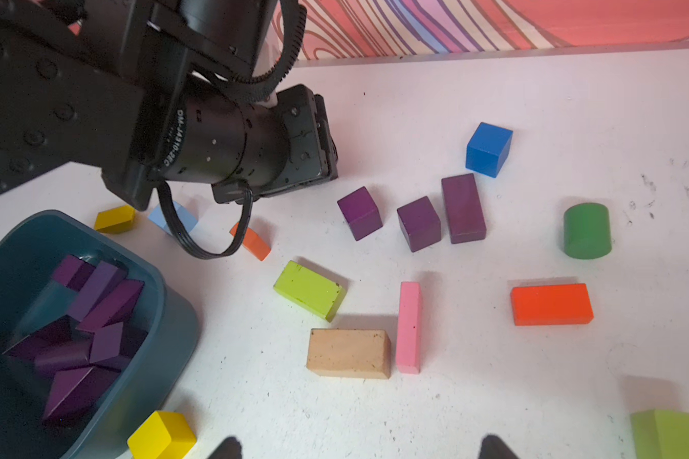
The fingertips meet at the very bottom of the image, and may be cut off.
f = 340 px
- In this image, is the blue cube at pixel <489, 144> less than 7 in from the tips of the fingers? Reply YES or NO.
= NO
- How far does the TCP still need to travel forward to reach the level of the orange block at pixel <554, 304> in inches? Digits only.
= 6.0
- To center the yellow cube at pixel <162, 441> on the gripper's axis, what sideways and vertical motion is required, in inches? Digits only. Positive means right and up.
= (-6.0, -5.7)
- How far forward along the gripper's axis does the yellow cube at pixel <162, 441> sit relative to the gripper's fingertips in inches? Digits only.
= 4.5
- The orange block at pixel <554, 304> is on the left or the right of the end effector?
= right
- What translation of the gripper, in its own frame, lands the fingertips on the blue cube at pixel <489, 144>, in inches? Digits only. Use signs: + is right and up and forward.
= (4.6, 1.4, 10.2)
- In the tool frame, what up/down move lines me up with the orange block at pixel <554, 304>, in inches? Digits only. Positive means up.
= -2.1
